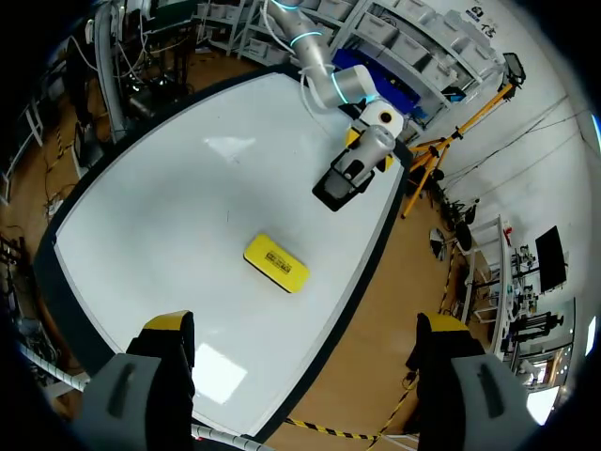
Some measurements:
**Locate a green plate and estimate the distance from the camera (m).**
I don't see a green plate.

**Check which of the spot at (341, 349) and the spot at (390, 280) is farther from the camera.**
The spot at (390, 280)

**Say the depth of the spot at (464, 163).**
1.71 m

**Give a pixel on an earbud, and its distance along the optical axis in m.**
I don't see any earbud in this image.

**Locate an eraser and estimate the distance from the camera (m).**
(275, 263), 0.31 m

